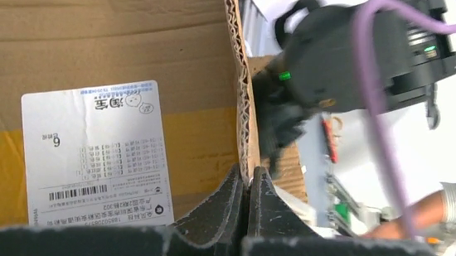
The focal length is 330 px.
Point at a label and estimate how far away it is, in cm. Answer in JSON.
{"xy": [94, 149], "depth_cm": 18.3}
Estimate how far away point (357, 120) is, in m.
1.246
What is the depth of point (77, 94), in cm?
18.6
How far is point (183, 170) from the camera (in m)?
0.192
